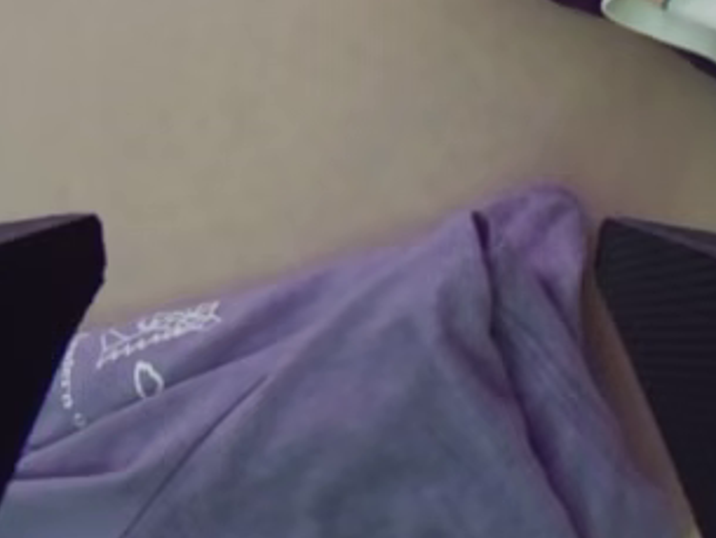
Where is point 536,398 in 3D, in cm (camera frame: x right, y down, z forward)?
(6.3, 4.9, 28.6)

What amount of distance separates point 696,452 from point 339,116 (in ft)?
0.882

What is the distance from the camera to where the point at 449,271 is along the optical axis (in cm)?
28.6

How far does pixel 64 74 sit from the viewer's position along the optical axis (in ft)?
1.320

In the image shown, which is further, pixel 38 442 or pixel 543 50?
pixel 38 442

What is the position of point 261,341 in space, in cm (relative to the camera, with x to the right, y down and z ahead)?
(-3.6, 2.9, 31.0)

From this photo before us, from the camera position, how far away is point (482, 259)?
0.284 m

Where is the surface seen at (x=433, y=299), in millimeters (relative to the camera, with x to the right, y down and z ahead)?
(26, 11, 286)

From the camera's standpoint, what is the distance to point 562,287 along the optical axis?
0.284 m

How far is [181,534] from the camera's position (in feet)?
1.064

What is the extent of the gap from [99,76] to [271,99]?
0.105 metres

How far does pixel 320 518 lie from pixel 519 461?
80 millimetres

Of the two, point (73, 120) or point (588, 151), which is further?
point (73, 120)

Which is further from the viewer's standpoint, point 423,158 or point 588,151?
point 423,158

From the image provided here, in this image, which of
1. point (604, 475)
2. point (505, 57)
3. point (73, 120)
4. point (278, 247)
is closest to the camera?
point (604, 475)

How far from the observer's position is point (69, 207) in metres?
0.392

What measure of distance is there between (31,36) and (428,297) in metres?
0.281

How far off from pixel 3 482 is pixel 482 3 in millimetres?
285

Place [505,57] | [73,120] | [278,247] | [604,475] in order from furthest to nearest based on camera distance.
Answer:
[73,120], [278,247], [505,57], [604,475]

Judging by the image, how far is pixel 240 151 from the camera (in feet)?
1.169

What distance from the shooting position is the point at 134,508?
1.091ft

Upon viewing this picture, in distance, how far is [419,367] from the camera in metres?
0.284

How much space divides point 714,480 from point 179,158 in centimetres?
31.7
